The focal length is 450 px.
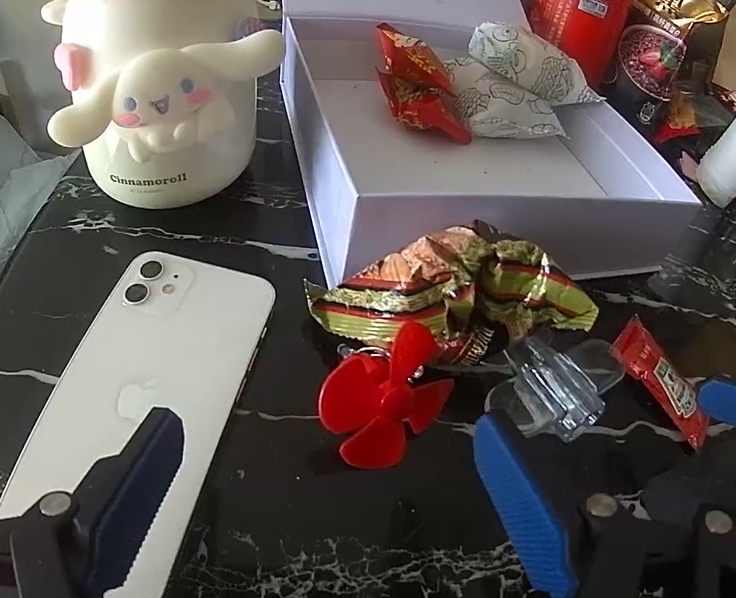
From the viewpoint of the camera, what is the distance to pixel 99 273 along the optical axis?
0.611ft

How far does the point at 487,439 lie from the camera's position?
0.11m

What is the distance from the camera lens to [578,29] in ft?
1.16

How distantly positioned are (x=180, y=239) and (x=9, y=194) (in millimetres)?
514

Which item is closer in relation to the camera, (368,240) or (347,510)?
(347,510)

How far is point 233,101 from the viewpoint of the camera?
16.8 centimetres

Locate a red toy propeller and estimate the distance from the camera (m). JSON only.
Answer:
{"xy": [381, 398], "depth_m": 0.145}

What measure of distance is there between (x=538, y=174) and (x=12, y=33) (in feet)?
2.75

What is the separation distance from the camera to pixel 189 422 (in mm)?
146

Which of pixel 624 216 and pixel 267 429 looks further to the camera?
pixel 624 216

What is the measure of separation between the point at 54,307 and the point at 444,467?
0.18m

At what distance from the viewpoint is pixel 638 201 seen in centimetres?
19.3

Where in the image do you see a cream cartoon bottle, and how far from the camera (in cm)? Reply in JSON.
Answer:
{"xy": [159, 84], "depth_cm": 14.0}

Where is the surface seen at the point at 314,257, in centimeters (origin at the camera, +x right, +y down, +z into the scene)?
(-2.6, -2.0, 21.4)

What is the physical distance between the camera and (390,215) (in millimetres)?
164

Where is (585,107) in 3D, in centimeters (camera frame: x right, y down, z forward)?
(17.4, -14.8, 29.9)

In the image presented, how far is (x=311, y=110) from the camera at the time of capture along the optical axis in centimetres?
21.1

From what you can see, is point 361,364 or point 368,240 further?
point 368,240

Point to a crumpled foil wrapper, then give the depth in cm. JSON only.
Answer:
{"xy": [454, 288], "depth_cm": 14.3}

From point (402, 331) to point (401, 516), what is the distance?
0.07m

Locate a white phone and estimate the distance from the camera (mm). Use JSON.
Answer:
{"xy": [170, 375], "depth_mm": 155}
